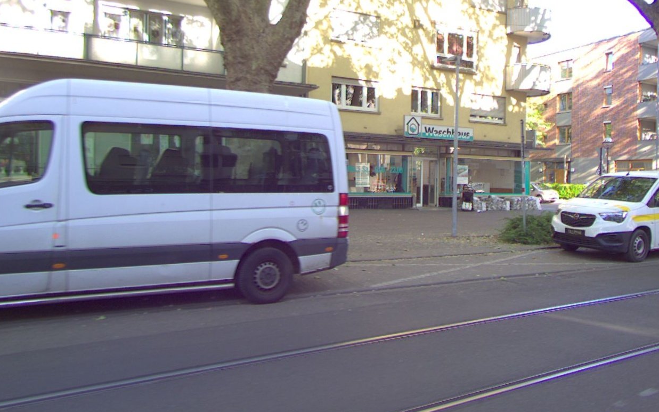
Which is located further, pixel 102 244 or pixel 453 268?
pixel 453 268

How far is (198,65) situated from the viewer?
18860 mm

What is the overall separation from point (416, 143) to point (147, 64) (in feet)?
49.7

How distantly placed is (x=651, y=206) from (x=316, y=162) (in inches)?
303

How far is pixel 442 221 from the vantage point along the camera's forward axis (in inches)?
644

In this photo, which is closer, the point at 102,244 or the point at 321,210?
the point at 102,244

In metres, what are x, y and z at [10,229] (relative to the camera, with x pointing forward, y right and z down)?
(5.50, -3.25, 0.22)

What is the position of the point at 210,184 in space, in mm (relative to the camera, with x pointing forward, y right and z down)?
(6325, -1422, -247)

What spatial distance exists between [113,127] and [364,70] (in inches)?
695

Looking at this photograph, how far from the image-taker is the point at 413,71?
930 inches

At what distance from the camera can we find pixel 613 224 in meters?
10.2

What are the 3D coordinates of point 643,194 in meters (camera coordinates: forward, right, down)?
(10.53, 6.44, -0.23)

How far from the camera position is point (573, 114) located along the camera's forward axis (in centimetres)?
4791

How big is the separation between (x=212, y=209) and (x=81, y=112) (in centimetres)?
175

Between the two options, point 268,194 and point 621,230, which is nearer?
point 268,194

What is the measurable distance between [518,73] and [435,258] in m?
18.9

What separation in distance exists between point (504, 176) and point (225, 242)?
2391cm

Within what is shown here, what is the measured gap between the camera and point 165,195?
20.1ft

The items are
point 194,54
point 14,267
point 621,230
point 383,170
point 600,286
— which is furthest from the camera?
point 383,170

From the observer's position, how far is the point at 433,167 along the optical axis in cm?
2511

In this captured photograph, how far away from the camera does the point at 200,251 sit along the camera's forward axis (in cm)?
626

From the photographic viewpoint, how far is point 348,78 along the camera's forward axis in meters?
22.3

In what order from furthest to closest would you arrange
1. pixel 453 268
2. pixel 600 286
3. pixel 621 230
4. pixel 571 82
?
pixel 571 82 → pixel 621 230 → pixel 453 268 → pixel 600 286
